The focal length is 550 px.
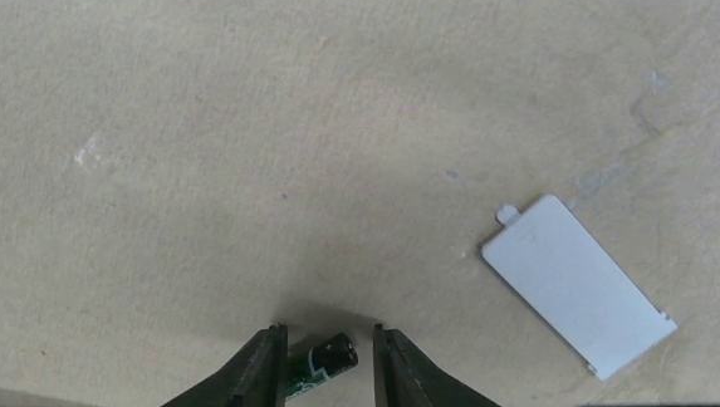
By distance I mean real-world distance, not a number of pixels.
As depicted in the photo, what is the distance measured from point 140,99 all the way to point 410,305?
88 mm

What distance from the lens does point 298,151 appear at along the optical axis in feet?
0.44

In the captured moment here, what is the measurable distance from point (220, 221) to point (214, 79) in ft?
0.12

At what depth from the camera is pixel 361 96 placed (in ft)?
0.43

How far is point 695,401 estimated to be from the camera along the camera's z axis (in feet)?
0.57

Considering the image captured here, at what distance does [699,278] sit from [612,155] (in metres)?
0.05

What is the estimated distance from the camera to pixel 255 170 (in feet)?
0.44

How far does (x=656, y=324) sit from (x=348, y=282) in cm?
8.9

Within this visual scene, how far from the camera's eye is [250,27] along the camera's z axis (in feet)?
0.40

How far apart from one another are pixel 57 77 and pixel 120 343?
74 millimetres

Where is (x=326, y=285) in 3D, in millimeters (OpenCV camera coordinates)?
(-9, 23, 148)

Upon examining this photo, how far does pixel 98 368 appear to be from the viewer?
0.500 ft

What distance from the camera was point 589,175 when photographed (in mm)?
141

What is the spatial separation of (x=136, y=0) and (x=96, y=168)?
41 mm

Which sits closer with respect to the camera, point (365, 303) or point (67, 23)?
point (67, 23)

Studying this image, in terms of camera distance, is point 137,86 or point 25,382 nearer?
point 137,86

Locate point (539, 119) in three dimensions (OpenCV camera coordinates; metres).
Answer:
(0.043, -0.020, 0.135)

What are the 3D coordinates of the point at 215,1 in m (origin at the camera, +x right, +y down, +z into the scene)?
(-0.032, -0.044, 0.120)

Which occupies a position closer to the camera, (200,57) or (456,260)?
(200,57)

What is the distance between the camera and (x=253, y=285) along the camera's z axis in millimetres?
146

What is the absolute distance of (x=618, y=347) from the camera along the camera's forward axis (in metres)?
0.16
